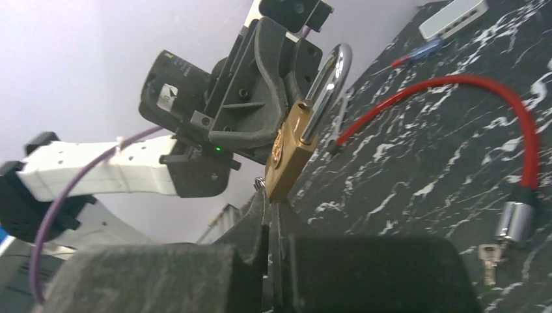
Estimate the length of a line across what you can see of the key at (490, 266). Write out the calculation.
Physical span ≈ 4.0 cm
Edge pixels: (490, 244), (490, 285)
Span in pixels = 285 − 244 = 41 px
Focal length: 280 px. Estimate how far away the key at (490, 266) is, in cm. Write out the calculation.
Depth = focal length × physical span / span in pixels = 280 × 4.0 / 41 = 27.3 cm
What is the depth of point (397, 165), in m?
0.454
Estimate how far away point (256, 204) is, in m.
0.119
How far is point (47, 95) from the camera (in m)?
0.630
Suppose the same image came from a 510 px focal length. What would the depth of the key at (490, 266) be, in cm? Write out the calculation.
Depth = focal length × physical span / span in pixels = 510 × 4.0 / 41 = 49.8 cm
